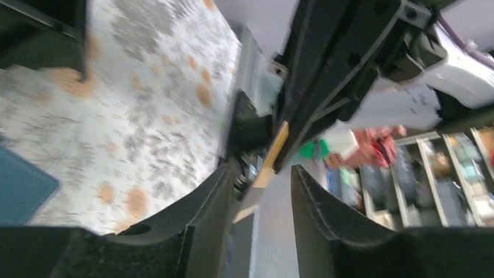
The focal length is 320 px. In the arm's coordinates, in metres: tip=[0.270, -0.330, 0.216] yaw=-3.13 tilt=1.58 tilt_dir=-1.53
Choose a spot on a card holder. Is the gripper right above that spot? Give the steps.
Card holder: at (4, 187)
Where the gripper would land: (11, 244)
Gap right in the image ~ -0.036 m
Gap up in the image ~ 0.016 m
Image right, in the arm's axes = (cos(yaw), sin(yaw)) = (cos(-3.13), sin(-3.13)) = (-1.000, -0.012)
Image up, in the arm's axes = (-sin(yaw), cos(yaw)) = (0.012, -1.000)
Move = gap right * image right + gap up * image up = -0.036 * (-1.000, -0.012) + 0.016 * (0.012, -1.000) = (0.036, -0.016) m
Goal = tip + move = (0.270, -0.330) + (0.036, -0.016) = (0.306, -0.346) m
Length of the move = sqrt(0.036**2 + (-0.016)**2) = 0.039 m
Lined up (within 0.02 m)? 0.039 >= 0.02, so no
